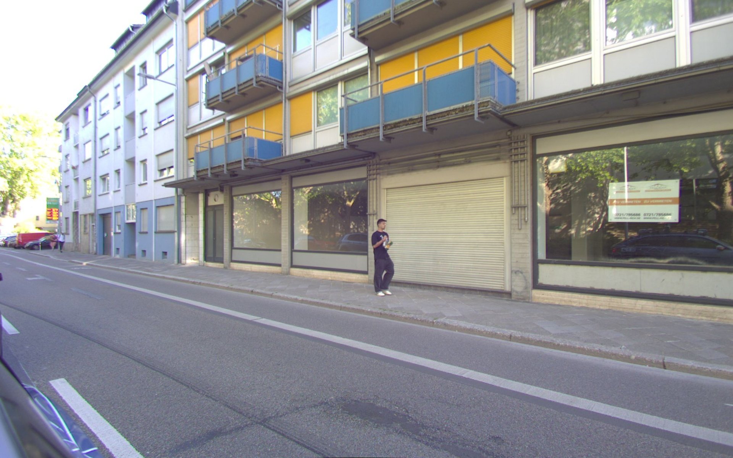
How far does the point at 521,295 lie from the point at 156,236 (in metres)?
19.4

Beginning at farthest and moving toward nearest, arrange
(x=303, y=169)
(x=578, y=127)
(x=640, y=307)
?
(x=303, y=169) > (x=578, y=127) > (x=640, y=307)

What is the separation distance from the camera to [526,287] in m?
7.83

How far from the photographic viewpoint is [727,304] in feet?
19.4

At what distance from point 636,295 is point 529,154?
3.18 m

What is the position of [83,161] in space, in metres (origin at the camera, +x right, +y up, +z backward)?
(-22.98, 5.37, -31.57)

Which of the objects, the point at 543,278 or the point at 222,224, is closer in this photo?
the point at 543,278

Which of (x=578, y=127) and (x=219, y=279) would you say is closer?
(x=578, y=127)

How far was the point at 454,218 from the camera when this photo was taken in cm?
904

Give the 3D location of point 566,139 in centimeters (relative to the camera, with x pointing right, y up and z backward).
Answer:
(401, 167, -742)

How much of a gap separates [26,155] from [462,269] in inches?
3585

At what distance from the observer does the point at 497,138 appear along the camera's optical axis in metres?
8.29

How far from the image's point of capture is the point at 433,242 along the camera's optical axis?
9.44m

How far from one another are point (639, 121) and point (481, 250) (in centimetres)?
369

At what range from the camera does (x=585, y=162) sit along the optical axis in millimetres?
8455

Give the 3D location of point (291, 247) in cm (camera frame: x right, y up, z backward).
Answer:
(-239, -66, -1312)

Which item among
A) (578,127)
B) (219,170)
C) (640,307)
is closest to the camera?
(640,307)

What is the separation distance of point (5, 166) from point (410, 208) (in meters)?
100

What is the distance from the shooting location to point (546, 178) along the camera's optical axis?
8.23 metres

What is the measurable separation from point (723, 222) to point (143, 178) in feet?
95.8

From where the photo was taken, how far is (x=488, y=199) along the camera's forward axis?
8.49 m

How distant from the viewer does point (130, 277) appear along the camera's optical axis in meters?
15.5
